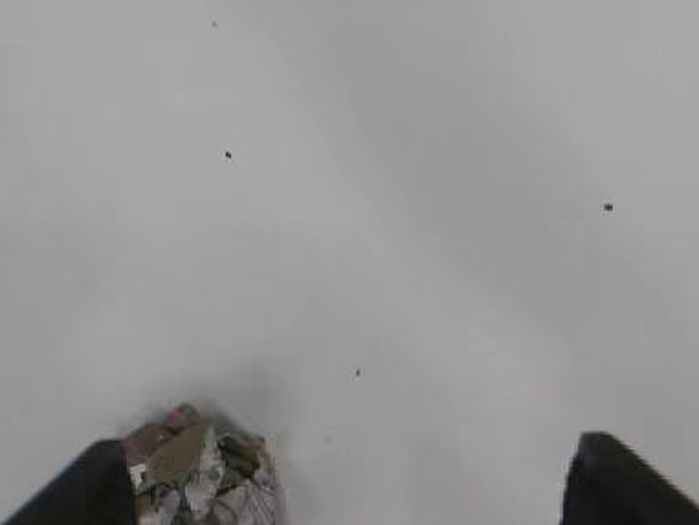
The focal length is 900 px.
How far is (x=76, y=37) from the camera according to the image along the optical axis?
240 millimetres

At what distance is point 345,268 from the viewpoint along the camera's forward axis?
0.245 meters

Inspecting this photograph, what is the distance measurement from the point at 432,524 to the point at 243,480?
2.16 inches

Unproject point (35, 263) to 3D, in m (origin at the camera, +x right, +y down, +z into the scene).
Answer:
(-0.086, 0.000, 0.250)

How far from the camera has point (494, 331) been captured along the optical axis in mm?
245

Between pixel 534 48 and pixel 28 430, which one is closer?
pixel 534 48

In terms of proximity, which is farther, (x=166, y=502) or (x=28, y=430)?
(x=28, y=430)

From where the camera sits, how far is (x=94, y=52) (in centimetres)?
24.0

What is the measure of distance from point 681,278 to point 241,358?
0.121 metres

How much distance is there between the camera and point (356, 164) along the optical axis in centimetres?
24.1

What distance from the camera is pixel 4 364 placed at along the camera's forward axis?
10.01 inches

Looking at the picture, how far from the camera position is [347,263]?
0.245 meters

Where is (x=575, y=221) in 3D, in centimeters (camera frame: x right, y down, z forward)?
(6.0, -1.1, 24.0)

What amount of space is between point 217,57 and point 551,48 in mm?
87

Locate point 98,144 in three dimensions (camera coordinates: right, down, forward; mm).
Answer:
(-68, -32, 244)

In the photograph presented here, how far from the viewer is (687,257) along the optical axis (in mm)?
240

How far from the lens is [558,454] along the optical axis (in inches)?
9.80

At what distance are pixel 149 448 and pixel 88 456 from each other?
0.415 ft

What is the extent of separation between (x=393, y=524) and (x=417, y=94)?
120mm

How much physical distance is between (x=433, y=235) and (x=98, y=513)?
15.5cm
